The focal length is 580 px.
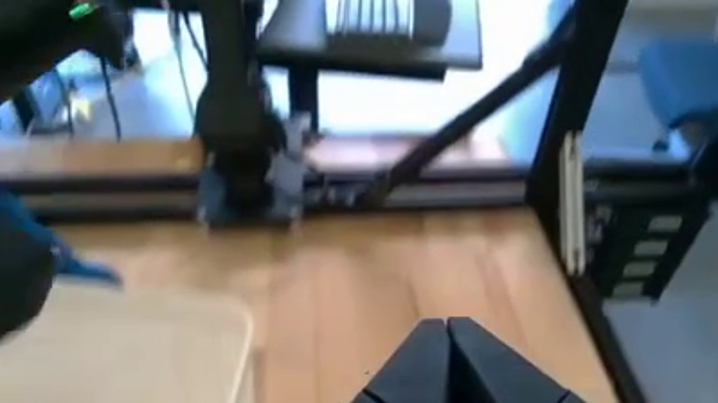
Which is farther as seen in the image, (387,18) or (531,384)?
(387,18)

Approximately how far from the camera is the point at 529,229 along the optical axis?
702mm

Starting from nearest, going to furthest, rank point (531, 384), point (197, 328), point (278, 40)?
point (531, 384)
point (197, 328)
point (278, 40)

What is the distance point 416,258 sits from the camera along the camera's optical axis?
65.8cm

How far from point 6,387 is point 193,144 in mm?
440

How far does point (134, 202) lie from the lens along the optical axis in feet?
2.28

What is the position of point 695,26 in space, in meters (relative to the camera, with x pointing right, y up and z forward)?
(1.612, 0.839, 2.789)

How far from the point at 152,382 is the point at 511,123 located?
62.3cm

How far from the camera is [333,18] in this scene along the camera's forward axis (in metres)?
0.92

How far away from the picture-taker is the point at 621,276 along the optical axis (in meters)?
0.80

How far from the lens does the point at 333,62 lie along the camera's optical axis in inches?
34.66

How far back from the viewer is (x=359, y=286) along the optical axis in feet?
2.04

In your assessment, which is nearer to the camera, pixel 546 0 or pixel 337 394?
pixel 337 394

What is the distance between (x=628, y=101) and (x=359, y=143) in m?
1.81

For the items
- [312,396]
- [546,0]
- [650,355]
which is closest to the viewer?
[312,396]

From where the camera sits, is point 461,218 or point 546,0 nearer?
point 461,218

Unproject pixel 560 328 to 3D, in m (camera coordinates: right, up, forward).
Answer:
(0.208, -0.131, 0.588)

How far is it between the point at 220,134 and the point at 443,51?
16.18 inches

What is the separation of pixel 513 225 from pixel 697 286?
1236 millimetres

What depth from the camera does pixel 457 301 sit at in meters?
0.61

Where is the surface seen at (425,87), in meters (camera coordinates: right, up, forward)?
(0.108, 0.182, 0.947)

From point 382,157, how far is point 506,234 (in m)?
0.20

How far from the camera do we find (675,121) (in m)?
1.46
